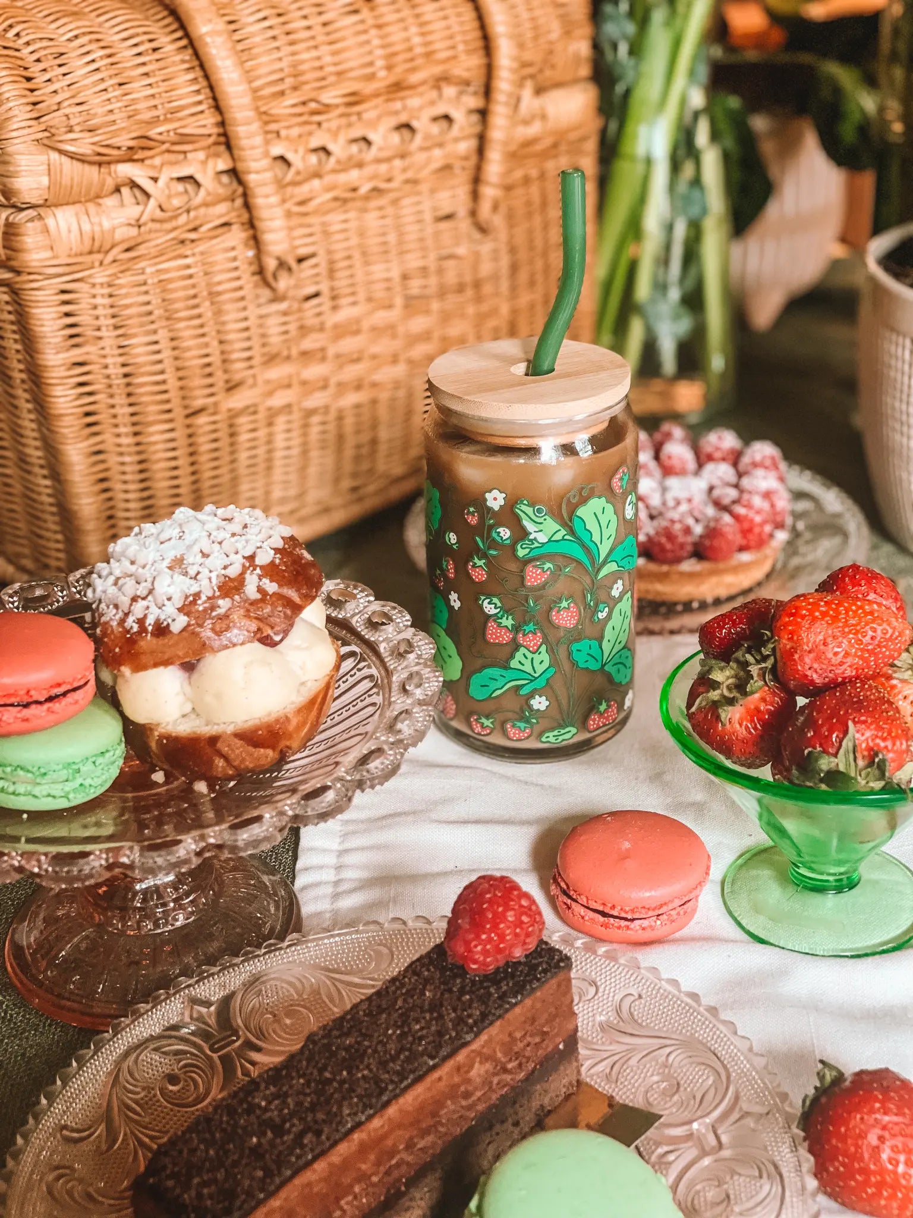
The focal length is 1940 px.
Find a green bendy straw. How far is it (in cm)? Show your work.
Pixel: (567, 272)
Opposite edges: (545, 374), (582, 169)
Size in the image = √((582 − 545)² + (374 − 169)²) = 208 px
Physical size ≈ 6.9 cm
Distance from the camera = focal length × physical size ÷ size in the image = 1940 × 6.9 ÷ 208 = 64.4 cm
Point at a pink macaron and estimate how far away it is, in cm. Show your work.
Pixel: (629, 876)
Opposite edges: (551, 888), (708, 865)
Size in the image = √((708 − 551)² + (888 − 865)²) = 159 px
Physical size ≈ 5.0 cm
Distance from the camera = focal length × physical size ÷ size in the image = 1940 × 5.0 ÷ 159 = 61.0 cm
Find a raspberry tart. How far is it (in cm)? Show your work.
Pixel: (707, 515)
Opposite edges: (690, 605), (727, 427)
Size in the image = √((727 − 690)² + (605 − 427)²) = 182 px
Physical size ≈ 7.3 cm
Distance from the camera = focal length × physical size ÷ size in the image = 1940 × 7.3 ÷ 182 = 77.8 cm
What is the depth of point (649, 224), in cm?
92.7
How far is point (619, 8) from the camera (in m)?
0.890
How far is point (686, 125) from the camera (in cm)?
91.5
